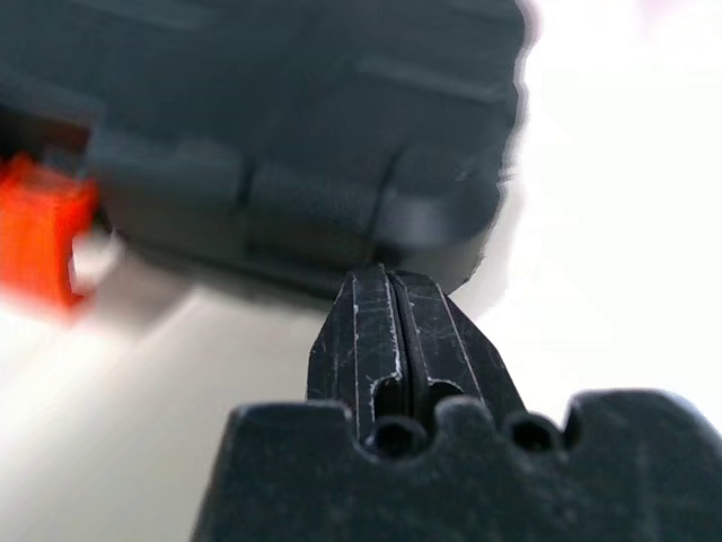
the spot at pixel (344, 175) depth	4.6 in.
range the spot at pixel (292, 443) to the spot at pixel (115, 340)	4.3 in.
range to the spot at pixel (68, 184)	5.0 in.
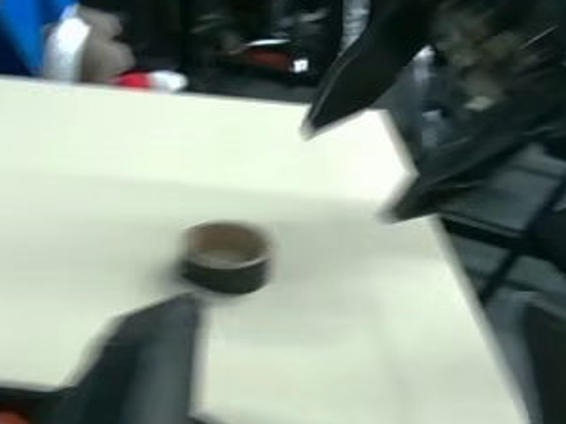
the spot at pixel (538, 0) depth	10.7 in.
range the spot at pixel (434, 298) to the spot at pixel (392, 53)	5.8 in.
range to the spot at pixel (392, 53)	12.5 in.
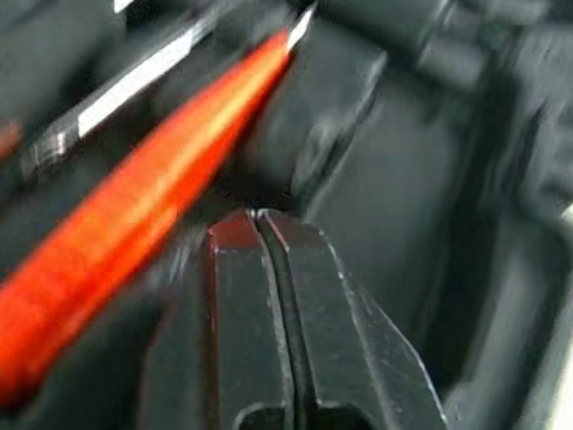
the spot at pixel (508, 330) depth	4.6 in.
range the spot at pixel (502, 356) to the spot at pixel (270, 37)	3.4 in.
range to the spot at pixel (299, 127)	5.1 in.
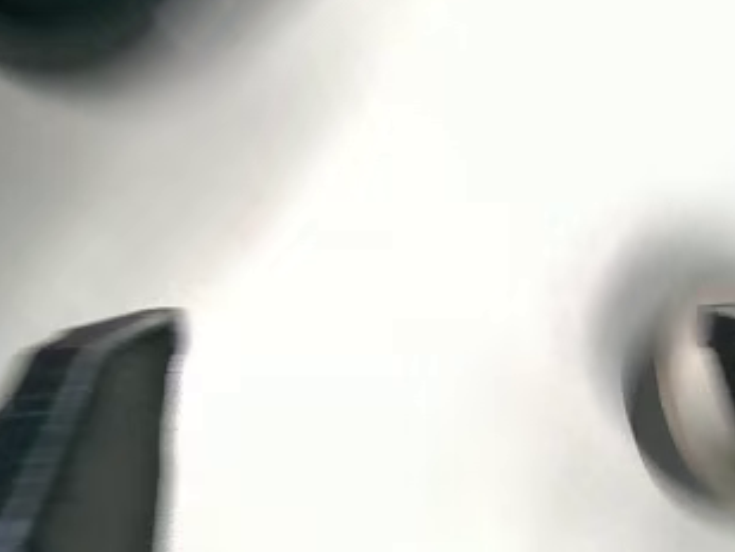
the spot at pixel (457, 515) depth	7.5 in.
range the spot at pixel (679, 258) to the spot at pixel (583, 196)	1.0 in.
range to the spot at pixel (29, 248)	7.8 in.
